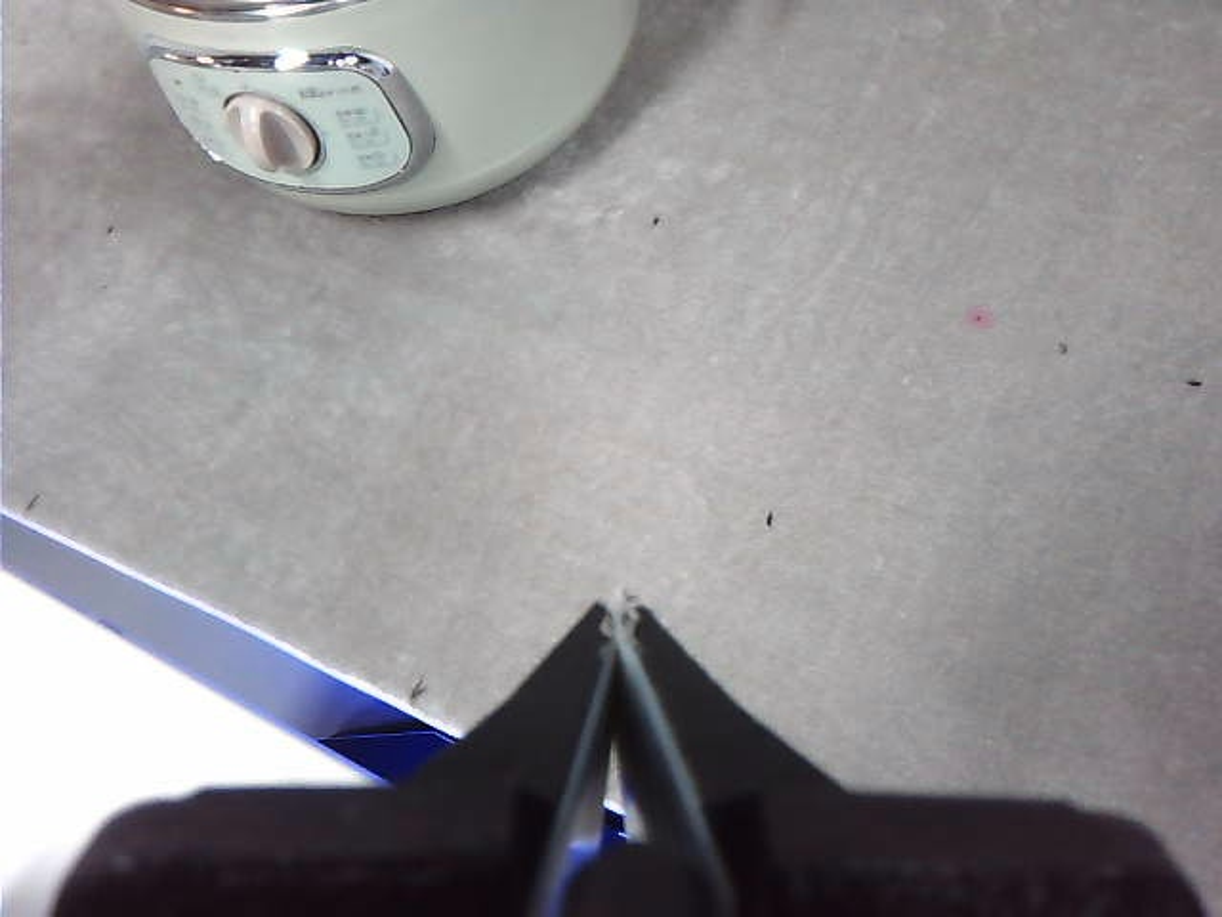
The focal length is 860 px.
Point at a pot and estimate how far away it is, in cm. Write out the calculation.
Position in the image: (461, 98)
Edges: (170, 107), (594, 107)
Span in pixels = 594 − 170 = 424 px
Actual span ≈ 18.9 cm
Depth = focal length × actual span / span in pixels = 860 × 18.9 / 424 = 38.3 cm
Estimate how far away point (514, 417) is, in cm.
39.4
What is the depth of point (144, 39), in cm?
35.1
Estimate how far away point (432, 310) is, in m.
0.421
